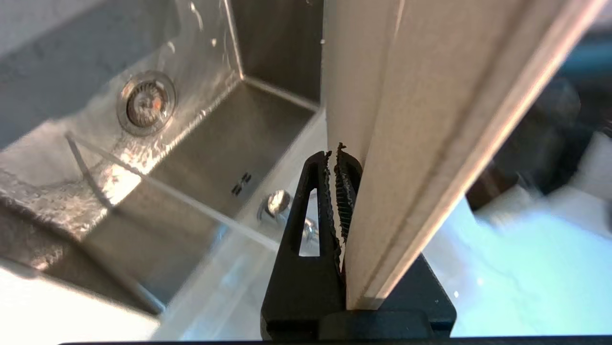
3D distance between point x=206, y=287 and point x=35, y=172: 28 cm
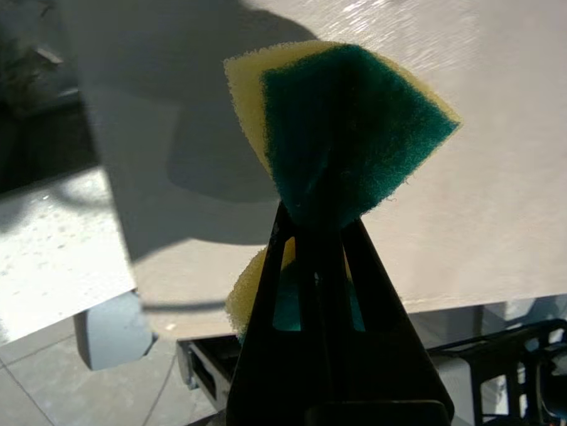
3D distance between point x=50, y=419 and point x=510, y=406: 124 cm
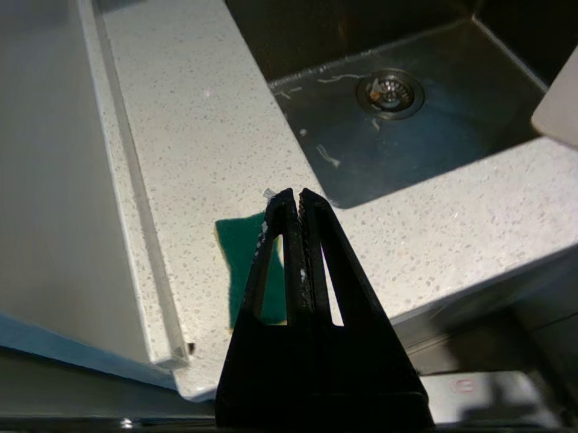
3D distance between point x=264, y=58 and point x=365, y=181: 28 cm
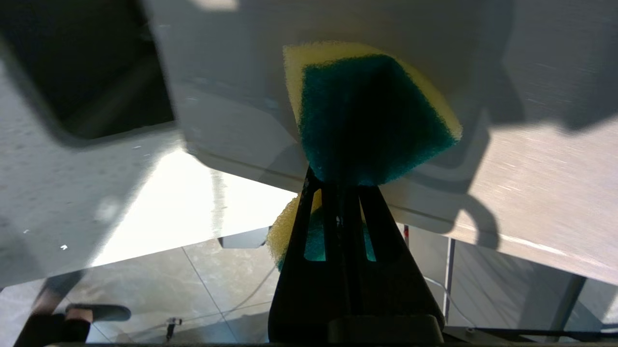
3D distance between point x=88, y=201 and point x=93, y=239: 4 cm
